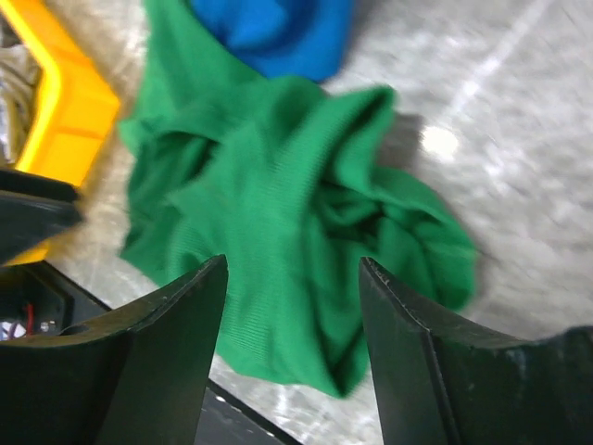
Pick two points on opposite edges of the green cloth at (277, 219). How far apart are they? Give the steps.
Physical span: about 16.9 cm
Opposite edges: (220, 354), (330, 97)
Apparent span = sqrt((330 - 220)^2 + (354 - 97)^2) = 280 px
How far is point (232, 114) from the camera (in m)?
0.240
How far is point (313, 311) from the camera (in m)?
0.173
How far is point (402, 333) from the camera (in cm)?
8.1
